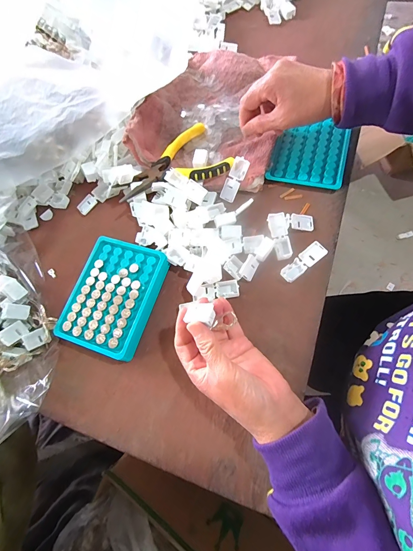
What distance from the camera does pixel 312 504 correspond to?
0.753ft

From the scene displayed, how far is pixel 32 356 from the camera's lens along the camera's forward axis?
14.23 inches

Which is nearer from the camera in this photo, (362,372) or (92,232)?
(362,372)

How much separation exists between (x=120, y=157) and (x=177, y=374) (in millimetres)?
307

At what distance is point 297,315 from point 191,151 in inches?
10.57

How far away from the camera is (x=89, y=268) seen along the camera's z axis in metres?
0.361

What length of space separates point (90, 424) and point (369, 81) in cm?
45.9

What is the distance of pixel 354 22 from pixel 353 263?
0.765 metres

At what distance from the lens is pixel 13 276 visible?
0.383 m

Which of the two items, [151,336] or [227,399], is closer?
[227,399]

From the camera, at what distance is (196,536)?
1.591ft

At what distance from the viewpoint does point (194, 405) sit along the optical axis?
311 millimetres

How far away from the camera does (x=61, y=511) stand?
2.171 ft

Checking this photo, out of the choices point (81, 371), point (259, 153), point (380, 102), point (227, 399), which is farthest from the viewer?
point (259, 153)

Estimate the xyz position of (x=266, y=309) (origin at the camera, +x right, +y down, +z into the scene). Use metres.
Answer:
(0.069, 0.040, 0.334)

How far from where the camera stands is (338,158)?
1.250 ft

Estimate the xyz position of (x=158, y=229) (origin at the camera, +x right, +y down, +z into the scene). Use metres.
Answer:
(-0.061, -0.059, 0.370)

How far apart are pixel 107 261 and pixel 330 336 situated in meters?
0.416

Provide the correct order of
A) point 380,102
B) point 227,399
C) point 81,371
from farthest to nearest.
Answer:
point 81,371
point 380,102
point 227,399

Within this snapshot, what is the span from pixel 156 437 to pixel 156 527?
0.299 metres

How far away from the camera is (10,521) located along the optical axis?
0.394 m

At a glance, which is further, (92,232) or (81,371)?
(92,232)

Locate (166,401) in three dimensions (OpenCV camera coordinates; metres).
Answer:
(-0.044, 0.138, 0.316)
